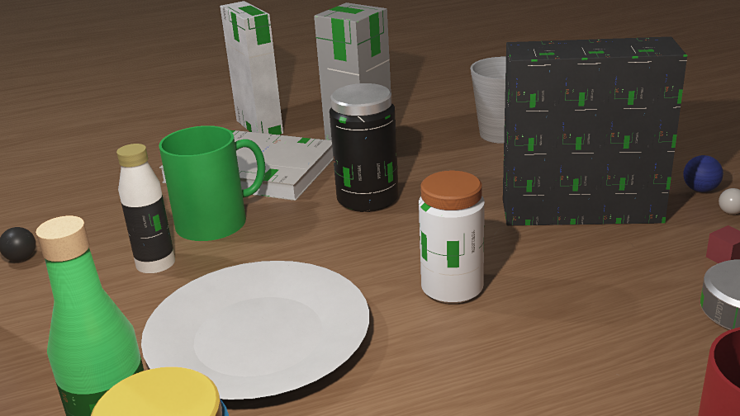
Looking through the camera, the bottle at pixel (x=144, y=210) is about 34.6 inches away.
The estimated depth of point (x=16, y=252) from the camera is 36.8 inches.
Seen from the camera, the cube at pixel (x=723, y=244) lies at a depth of 33.7 inches.
